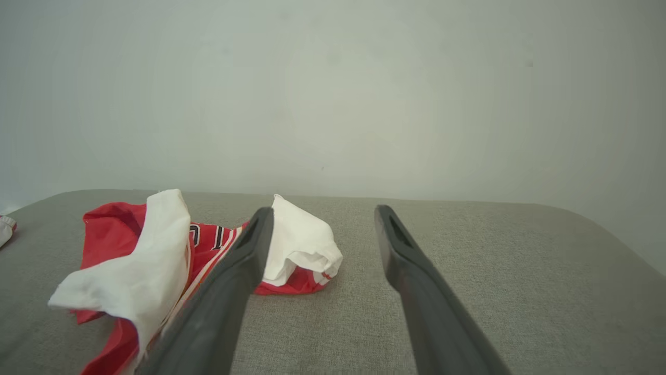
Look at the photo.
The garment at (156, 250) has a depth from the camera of 186 mm.
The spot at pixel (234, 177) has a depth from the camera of 613 mm.
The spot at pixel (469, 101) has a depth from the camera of 468 mm.
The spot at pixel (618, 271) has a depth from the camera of 262 mm.
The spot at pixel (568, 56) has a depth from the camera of 411 mm.
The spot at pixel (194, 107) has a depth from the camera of 552 mm.
